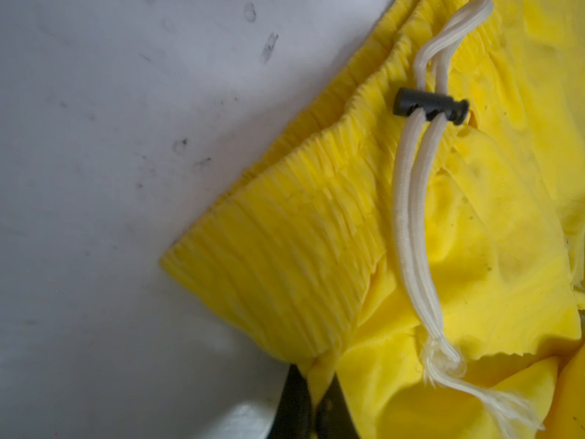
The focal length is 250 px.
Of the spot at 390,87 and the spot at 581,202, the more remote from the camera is the spot at 581,202.
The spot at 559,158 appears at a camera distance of 19.5 cm.
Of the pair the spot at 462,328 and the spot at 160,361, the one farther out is the spot at 462,328.
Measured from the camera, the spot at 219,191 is 8.1 cm away.
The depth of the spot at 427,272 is 9.9 cm.
